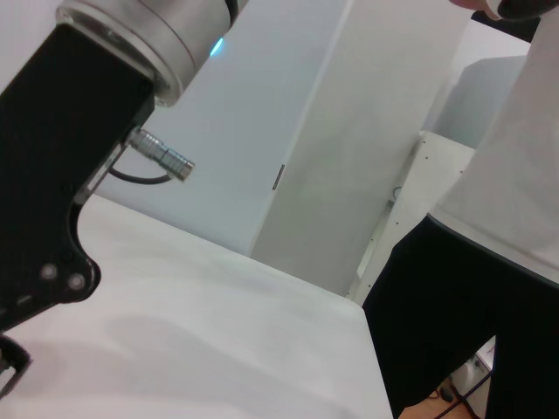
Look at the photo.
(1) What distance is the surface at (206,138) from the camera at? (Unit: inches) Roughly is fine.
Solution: Close to 32 in.
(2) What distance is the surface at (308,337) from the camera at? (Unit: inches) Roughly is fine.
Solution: Close to 23 in.
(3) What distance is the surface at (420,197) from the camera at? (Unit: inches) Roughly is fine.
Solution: Close to 68 in.
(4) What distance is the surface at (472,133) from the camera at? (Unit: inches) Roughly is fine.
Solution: Close to 107 in.
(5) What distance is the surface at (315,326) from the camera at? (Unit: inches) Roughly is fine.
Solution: Close to 25 in.
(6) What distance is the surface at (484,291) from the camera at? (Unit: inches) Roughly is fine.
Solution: Close to 33 in.
